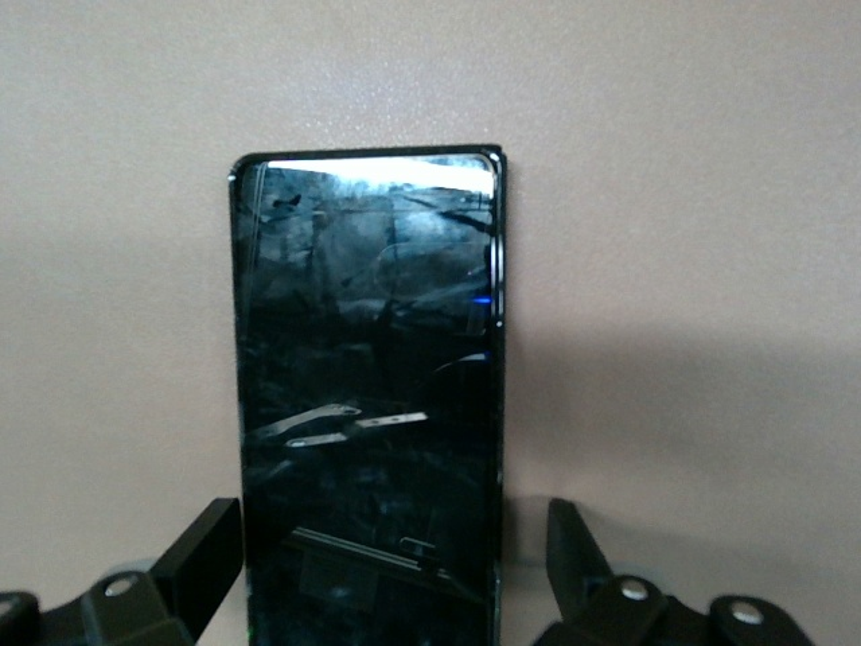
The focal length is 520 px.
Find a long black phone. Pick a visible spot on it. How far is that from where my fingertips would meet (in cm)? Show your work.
Where the fingertips would meet: at (399, 514), depth ~ 16.4 cm
Long black phone: at (366, 377), depth ~ 13.6 cm
Ahead = object depth - fingertip depth = 13.6 - 16.4 = -2.8 cm
Right of the fingertips ~ -0.7 cm
Down from the fingertips ~ -4.6 cm
Straight-line distance = sqrt(ahead**2 + right**2 + down**2) = sqrt((-2.8)**2 + (-0.7)**2 + (-4.6)**2) = 5.4 cm
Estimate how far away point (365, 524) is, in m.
0.140
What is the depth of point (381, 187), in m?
0.130
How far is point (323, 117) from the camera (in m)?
0.139
